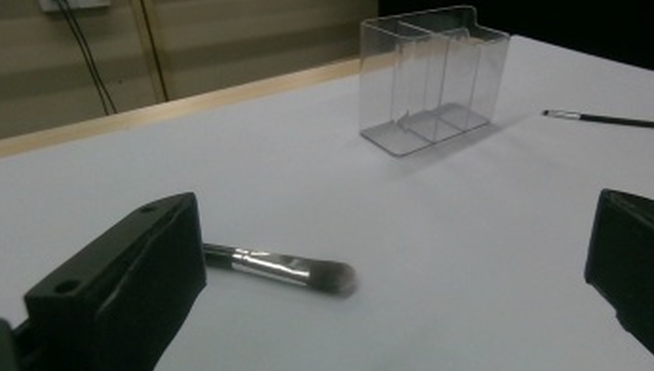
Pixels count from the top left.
The surface at <478, 147> and the surface at <297, 284> are 8.5 in apart.
The segment joining the surface at <356, 118> and the surface at <234, 360> has a length of 10.5 in.
The actual distance between the surface at <432, 322> and the surface at <630, 6> is close to 38.0 in.
